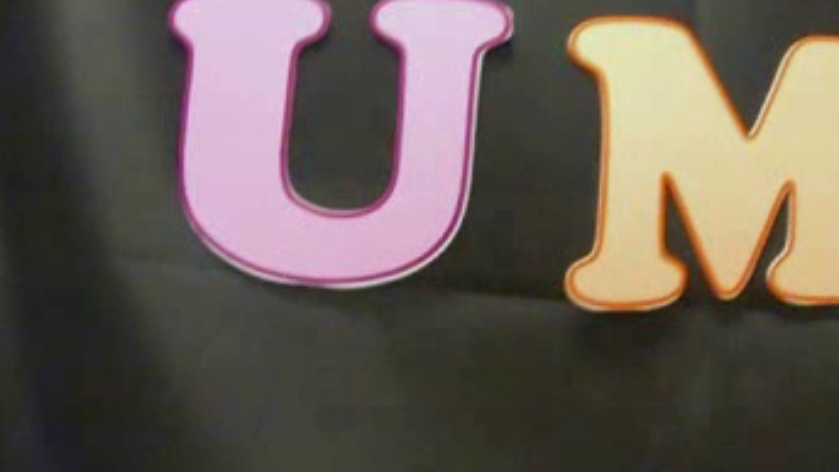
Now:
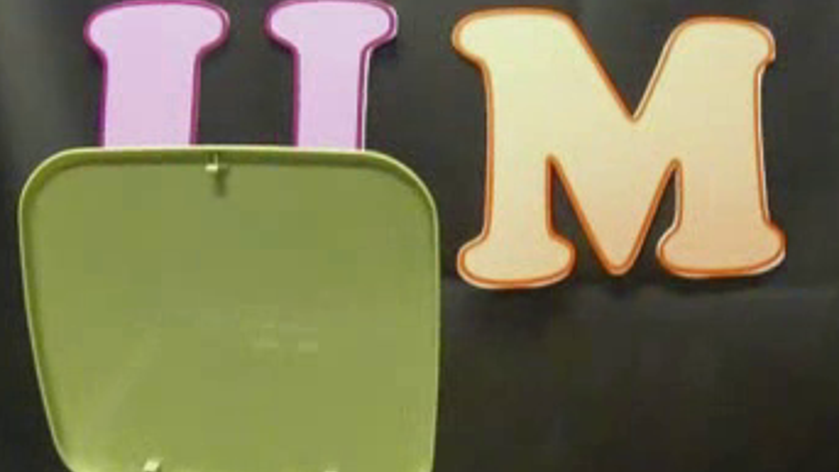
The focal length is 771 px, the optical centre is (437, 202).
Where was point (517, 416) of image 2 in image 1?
[616, 443]
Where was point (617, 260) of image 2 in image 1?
[728, 284]
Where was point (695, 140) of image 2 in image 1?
[809, 162]
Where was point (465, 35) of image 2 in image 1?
[582, 41]
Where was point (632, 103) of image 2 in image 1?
[748, 121]
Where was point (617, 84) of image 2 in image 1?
[734, 100]
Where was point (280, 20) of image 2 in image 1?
[386, 15]
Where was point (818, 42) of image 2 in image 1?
out of view
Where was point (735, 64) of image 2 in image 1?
out of view
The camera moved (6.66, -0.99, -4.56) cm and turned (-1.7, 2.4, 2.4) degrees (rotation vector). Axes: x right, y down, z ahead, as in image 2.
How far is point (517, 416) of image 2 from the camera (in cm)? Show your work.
Match in image 1: (616, 443)
Lens distortion: too large to triangulate
Depth ≈ 73.7 cm
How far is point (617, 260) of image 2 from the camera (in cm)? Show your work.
Match in image 1: (728, 284)
Lens distortion: too large to triangulate
Depth ≈ 72.0 cm
